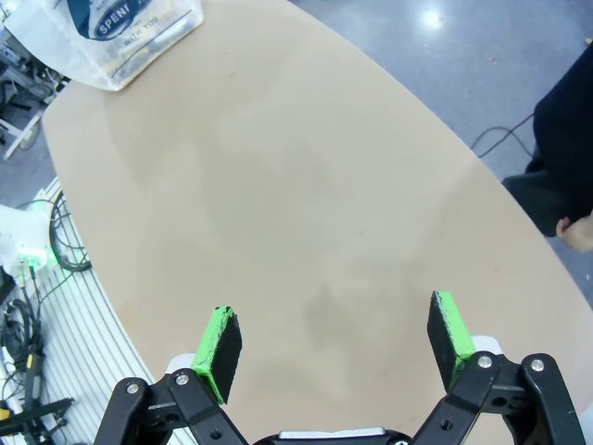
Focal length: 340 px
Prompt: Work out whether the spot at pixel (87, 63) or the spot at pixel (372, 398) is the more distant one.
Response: The spot at pixel (87, 63) lies farther out.

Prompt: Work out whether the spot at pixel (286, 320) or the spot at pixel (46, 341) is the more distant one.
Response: The spot at pixel (46, 341) lies farther out.

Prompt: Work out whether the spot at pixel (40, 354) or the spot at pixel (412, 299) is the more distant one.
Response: The spot at pixel (40, 354) lies farther out.

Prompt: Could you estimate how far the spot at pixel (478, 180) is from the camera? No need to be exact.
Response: That's 0.45 m.

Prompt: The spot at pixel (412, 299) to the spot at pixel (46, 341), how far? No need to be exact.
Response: Somewhere around 0.84 m.

